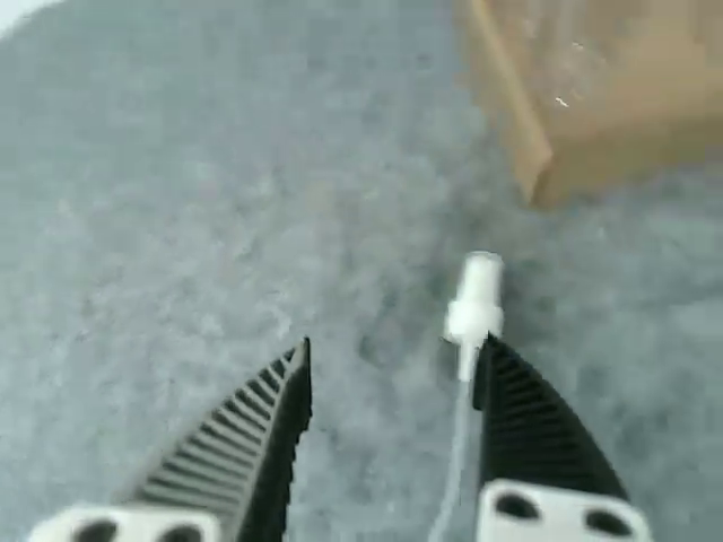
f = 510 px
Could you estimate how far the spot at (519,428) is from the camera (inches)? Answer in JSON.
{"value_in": 3.7}
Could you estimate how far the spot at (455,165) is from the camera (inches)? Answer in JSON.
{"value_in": 10.1}
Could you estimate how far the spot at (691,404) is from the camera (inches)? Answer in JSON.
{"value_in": 8.0}
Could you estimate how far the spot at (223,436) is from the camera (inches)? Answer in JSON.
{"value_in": 3.7}
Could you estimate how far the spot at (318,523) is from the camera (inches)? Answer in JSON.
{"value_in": 8.9}
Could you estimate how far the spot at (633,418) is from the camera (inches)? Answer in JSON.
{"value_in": 8.1}
